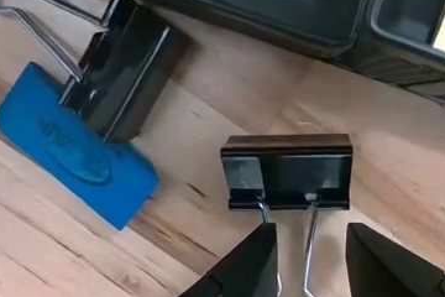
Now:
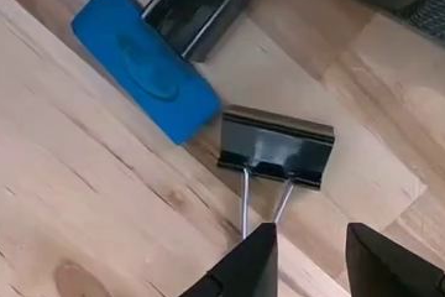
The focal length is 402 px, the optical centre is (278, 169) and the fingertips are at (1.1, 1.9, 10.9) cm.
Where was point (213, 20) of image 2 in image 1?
[133, 93]
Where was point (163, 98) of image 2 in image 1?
[97, 182]
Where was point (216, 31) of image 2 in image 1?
[141, 103]
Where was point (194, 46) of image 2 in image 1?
[118, 123]
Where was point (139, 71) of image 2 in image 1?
[67, 156]
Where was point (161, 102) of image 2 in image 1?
[95, 186]
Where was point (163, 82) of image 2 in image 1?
[94, 165]
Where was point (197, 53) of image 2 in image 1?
[124, 130]
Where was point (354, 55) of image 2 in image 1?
[298, 108]
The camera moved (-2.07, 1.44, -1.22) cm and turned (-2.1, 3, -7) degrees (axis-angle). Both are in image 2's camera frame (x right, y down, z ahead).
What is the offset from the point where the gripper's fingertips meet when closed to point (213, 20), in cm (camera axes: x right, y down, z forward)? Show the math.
Same point in image 1: (133, 93)
Lens distortion: small
With the camera's turn undone = (133, 93) rotated by (2.1, -3, 7) degrees = (119, 57)
Parallax in x = 119 - 213 = -94 px
Pixels from centre = 119 - 278 = -159 px
Depth = (focal length · move right - pixels from centre · move ahead) / parallax = (402 · (-2.07) - (-159) · (-1.22)) / (-94) = (-832.14 - 193.98) / (-94) = -1026.12 / (-94) = 10.9 cm
Right of the camera = (x - centre x) · depth / focal length = (213 - 278) · 10.9 / 402 = -1.8 cm
Down from the camera = (y - centre y) · depth / focal length = (20 - 169) · 10.9 / 402 = -4.0 cm
From the fingertips = (right, down, depth) - fingertips = (-1.8, -4.0, 10.9) - (1.1, 1.9, 10.9) = (-2.9, -5.9, 0.0) cm
Between the fingers? no
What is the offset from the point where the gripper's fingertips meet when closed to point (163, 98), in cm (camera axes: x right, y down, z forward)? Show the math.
Same point in image 1: (97, 182)
Lens distortion: small
With the camera's turn undone = (97, 182) rotated by (2.1, -3, 7) degrees = (72, 143)
Parallax in x = 72 - 163 = -91 px
Pixels from centre = 72 - 278 = -206 px
Depth = (focal length · move right - pixels from centre · move ahead) / parallax = (402 · (-2.07) - (-206) · (-1.22)) / (-91) = (-832.14 - 251.32) / (-91) = -1083.46 / (-91) = 11.9 cm
Right of the camera = (x - centre x) · depth / focal length = (163 - 278) · 11.9 / 402 = -3.4 cm
Down from the camera = (y - centre y) · depth / focal length = (98 - 169) · 11.9 / 402 = -2.1 cm
From the fingertips = (right, down, depth) - fingertips = (-3.4, -2.1, 11.9) - (1.1, 1.9, 10.9) = (-4.5, -4.0, 1.0) cm
Between the fingers? no
